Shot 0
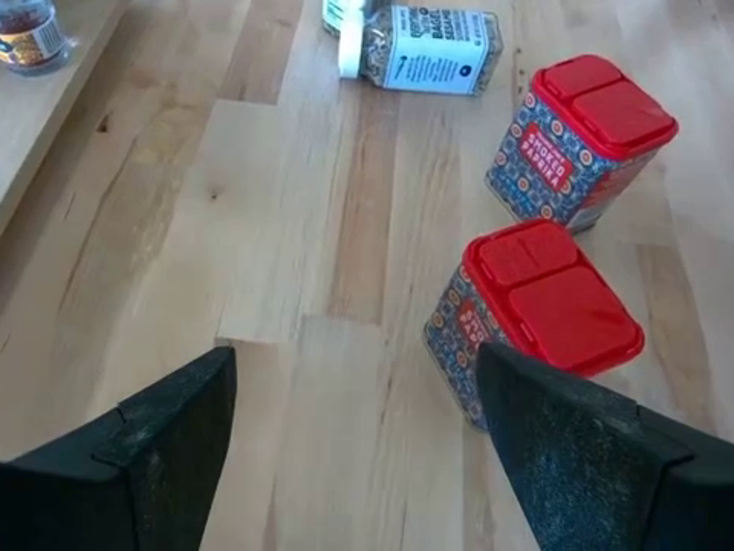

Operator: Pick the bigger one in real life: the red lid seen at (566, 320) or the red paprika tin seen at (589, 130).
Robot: The red paprika tin
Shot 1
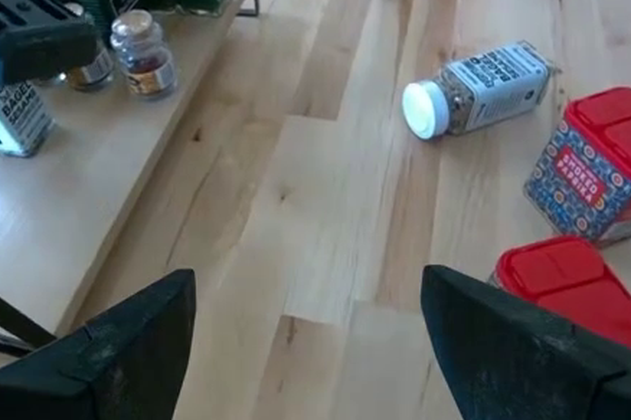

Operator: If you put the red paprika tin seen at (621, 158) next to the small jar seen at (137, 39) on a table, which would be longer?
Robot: The red paprika tin
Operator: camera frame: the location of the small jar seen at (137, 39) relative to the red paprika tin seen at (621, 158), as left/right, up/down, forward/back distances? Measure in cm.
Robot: Left 28.7 centimeters, up 9.4 centimeters, forward 7.9 centimeters
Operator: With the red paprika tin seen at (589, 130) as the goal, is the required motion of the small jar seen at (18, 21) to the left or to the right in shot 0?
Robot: Right
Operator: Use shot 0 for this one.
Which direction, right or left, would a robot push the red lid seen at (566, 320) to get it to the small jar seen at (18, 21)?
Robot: Left
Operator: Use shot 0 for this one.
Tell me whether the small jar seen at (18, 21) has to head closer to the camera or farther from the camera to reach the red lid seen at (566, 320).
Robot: Closer
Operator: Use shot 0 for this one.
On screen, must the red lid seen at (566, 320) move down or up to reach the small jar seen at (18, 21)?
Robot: Up
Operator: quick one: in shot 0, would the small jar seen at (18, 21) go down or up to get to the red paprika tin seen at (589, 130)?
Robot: Down
